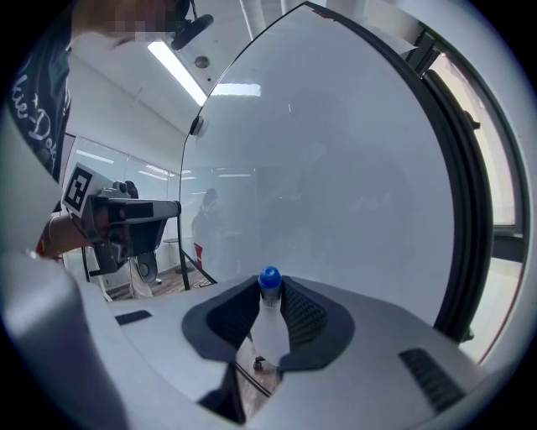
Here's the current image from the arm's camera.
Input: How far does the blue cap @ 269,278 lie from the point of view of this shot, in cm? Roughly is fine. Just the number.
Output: 9
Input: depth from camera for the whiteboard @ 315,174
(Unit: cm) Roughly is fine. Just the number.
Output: 14
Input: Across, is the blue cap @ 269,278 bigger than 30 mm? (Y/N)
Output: N
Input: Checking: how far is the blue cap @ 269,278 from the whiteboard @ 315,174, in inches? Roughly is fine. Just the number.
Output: 5
